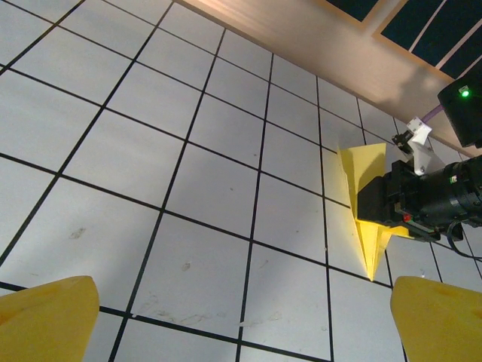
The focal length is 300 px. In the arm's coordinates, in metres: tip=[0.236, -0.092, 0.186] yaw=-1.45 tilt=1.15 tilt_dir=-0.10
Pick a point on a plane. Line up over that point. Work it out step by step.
Plane: at (360, 177)
Going straight down, the gripper lands at: (139, 354)
Error right in the picture: about 0.260 m
Error up in the picture: about 0.233 m
Picture right, in the arm's axes = (cos(yaw), sin(yaw)) = (cos(-1.45), sin(-1.45)) = (0.121, -0.993)
Picture up, in the arm's axes = (-sin(yaw), cos(yaw)) = (0.993, 0.121)
Move = error right * picture right + error up * picture up = 0.260 * (0.121, -0.993) + 0.233 * (0.993, 0.121) = (0.263, -0.230) m
Target = tip + move = (0.236, -0.092) + (0.263, -0.230) = (0.499, -0.322) m
Length of the move = sqrt(0.263^2 + (-0.230)^2) = 0.349 m
Lined up to begin with (within 0.02 m)? 0.349 >= 0.02, so no
